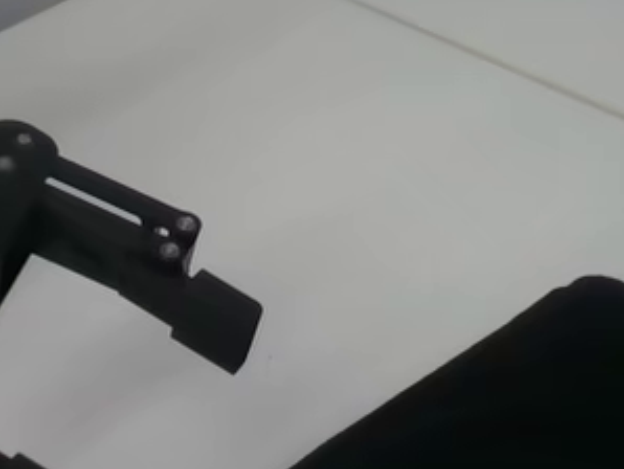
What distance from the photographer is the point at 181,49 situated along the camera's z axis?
657 millimetres

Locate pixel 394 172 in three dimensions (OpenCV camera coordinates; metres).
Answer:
(0.034, -0.025, 0.520)

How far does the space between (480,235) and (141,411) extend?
0.139 metres

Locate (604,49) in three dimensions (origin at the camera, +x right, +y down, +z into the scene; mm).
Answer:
(129, -82, 552)

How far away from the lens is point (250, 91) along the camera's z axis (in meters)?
0.605

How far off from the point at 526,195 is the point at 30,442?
203mm

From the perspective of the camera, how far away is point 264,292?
0.480 metres

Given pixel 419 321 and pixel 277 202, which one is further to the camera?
pixel 277 202

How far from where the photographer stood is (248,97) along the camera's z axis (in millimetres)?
600

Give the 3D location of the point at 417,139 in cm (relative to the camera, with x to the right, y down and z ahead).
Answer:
(4.5, -4.0, 53.5)

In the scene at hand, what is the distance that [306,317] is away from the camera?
46.1cm

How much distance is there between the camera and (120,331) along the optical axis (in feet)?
1.584

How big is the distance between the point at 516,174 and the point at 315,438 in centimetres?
14.7

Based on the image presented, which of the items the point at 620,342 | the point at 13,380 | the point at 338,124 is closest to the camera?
the point at 620,342

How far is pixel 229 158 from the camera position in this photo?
1.843 ft

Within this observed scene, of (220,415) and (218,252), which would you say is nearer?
(220,415)

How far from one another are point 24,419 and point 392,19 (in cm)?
27.9

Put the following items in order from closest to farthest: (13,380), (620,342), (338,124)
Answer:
(620,342) → (13,380) → (338,124)

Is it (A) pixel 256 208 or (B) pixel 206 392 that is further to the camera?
(A) pixel 256 208

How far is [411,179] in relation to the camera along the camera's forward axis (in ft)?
1.687

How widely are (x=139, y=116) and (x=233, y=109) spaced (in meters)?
0.049

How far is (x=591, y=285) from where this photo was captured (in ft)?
1.351

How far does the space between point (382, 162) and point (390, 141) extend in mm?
15
